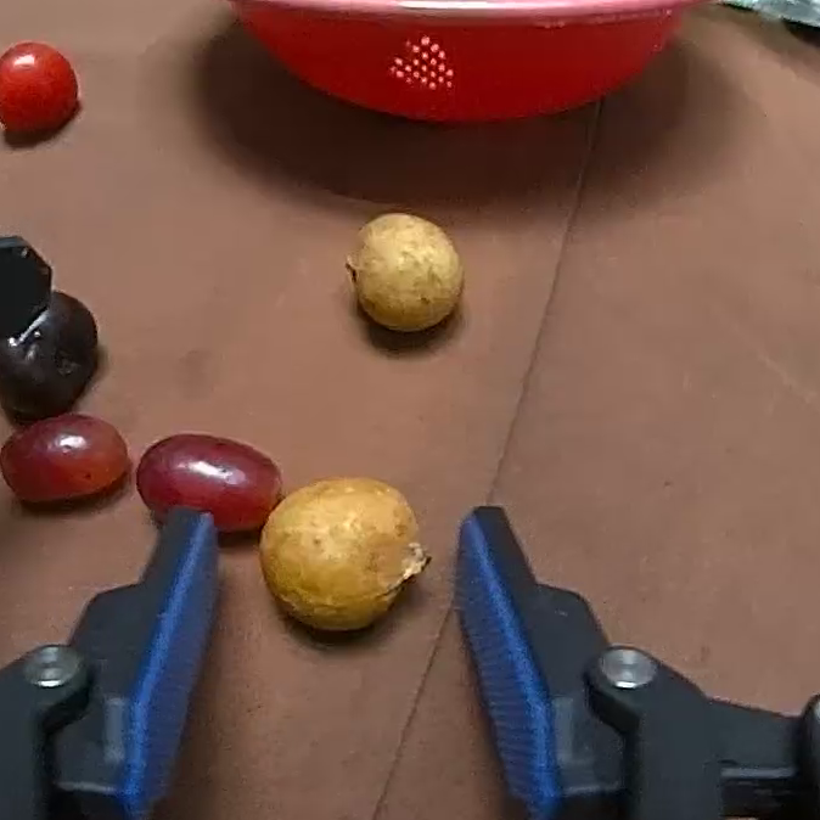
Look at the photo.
<question>Suppose the small yellow fruit near (x=341, y=550) gets packed so it sits right over the red tomato near (x=29, y=89). In the photo, does the small yellow fruit near (x=341, y=550) move left or right?</question>
<answer>left</answer>
<question>In standard pixel coordinates, does the dark fruit near (x=37, y=375) have a smaller x-coordinate than the small yellow fruit near (x=341, y=550)?</question>
<answer>yes</answer>
<question>If you had to point to where the red tomato near (x=29, y=89) isn't, would you point left or right of centre?</question>
<answer>right</answer>
<question>If the camera's near clipping plane were pushed steadily outward, which of the red tomato near (x=29, y=89) or the small yellow fruit near (x=341, y=550) would get clipped first?</question>
<answer>the small yellow fruit</answer>
<question>Someone ordered these by distance from the lens, farthest first: the dark fruit near (x=37, y=375), then the red tomato near (x=29, y=89). Is that correct or wrong?</question>
<answer>wrong</answer>
<question>Trimming the picture strip by strip from its top, does the small yellow fruit near (x=341, y=550) survive longer than the dark fruit near (x=37, y=375)?</question>
<answer>yes</answer>
